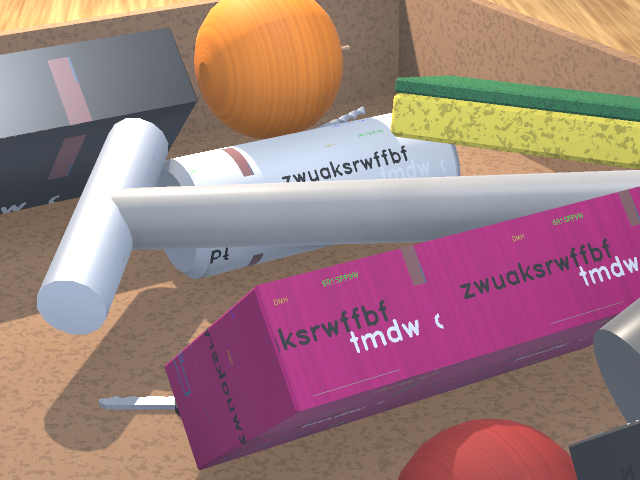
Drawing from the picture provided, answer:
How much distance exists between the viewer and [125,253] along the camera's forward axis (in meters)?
0.552

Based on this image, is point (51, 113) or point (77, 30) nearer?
point (51, 113)

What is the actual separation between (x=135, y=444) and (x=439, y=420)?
10.9 cm

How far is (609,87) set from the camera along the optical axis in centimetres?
67.5

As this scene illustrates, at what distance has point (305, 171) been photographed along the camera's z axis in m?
0.612

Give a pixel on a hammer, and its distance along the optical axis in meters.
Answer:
(268, 215), 0.548 meters

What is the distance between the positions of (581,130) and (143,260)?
206mm

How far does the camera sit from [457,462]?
385mm

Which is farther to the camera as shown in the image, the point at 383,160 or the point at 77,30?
the point at 77,30

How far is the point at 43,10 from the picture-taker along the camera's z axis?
1034 millimetres

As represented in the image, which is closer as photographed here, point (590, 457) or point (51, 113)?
point (590, 457)

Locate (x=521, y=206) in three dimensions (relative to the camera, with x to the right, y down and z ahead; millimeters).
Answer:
(75, -13, 530)

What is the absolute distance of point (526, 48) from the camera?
725mm

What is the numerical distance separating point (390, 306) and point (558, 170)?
324mm

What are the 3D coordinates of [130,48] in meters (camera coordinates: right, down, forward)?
(-0.086, -0.087, 0.646)

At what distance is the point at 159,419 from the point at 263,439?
7.5 cm

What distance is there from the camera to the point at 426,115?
0.581 m

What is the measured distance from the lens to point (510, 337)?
1.423 ft
